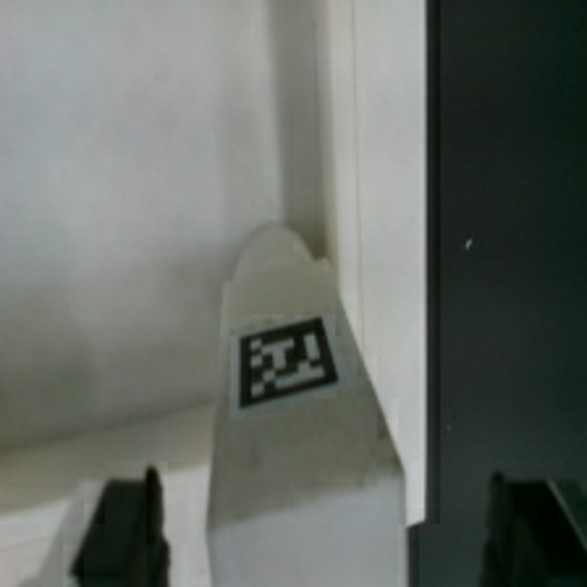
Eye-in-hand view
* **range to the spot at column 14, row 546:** 13 centimeters
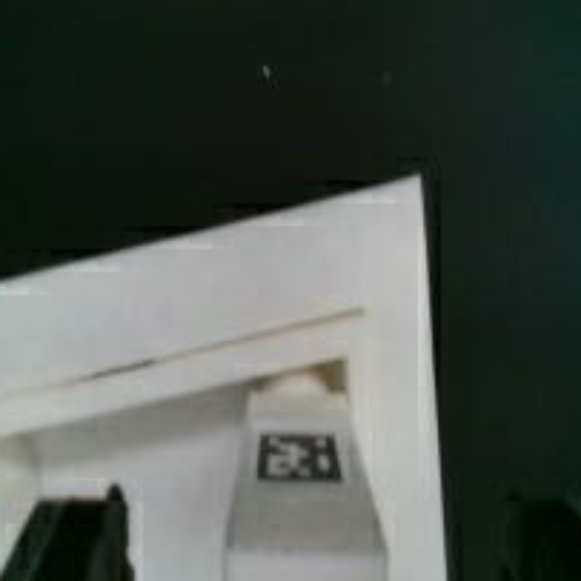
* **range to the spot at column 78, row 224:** 17 centimeters
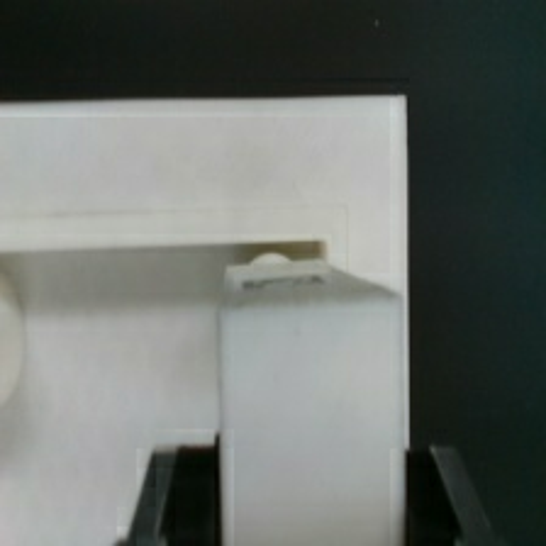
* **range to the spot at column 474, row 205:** 16 centimeters
